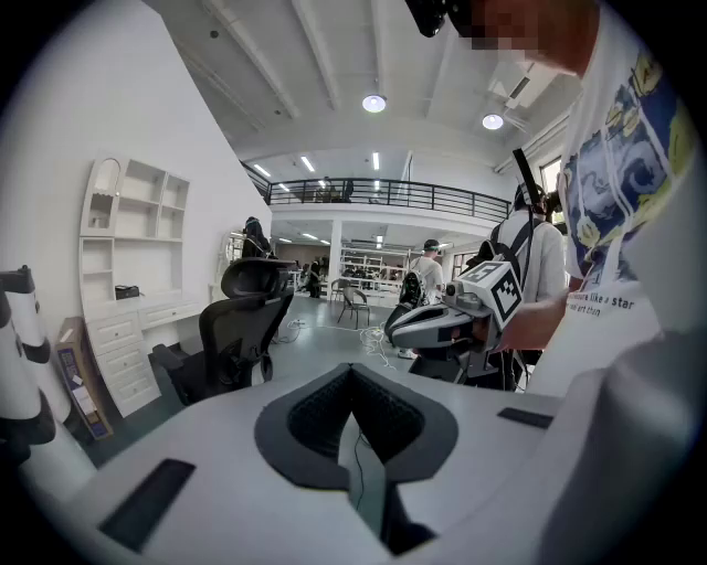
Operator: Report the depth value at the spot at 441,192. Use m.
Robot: 4.406 metres
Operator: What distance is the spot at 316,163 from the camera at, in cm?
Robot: 565.2 centimetres
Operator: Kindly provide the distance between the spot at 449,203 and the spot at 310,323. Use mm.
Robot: 5118 millimetres
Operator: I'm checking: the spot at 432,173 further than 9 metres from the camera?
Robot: nope
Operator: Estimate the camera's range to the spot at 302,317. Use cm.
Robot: 333.0 centimetres
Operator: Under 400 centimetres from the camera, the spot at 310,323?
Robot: yep
